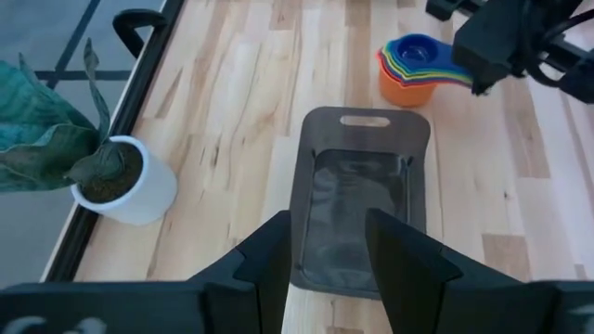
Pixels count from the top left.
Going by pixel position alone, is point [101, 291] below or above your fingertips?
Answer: below
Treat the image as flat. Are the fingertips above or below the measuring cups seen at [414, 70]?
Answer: below
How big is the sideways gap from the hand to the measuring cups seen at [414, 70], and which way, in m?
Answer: right by 0.13 m
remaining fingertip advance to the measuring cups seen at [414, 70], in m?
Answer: around 0.30 m
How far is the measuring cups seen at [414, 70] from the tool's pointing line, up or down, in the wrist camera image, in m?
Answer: up by 0.05 m
